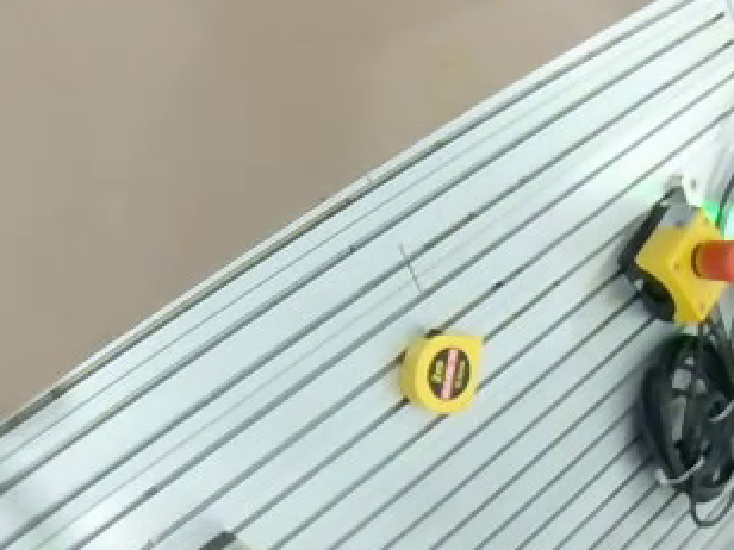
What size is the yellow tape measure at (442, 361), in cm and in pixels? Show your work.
Real span ≈ 6.1 cm
Endpoints: (442, 332), (442, 415)
Span in the image = 415 - 332 = 83 px
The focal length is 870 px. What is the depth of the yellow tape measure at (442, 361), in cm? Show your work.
Distance from the camera = focal length × real span / span in the image = 870 × 6.1 / 83 = 63.9 cm
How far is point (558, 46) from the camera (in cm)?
47.7
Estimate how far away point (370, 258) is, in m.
0.60
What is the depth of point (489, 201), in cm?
64.1
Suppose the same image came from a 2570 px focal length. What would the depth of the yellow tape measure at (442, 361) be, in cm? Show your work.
Distance from the camera = focal length × real span / span in the image = 2570 × 6.1 / 83 = 188.9 cm
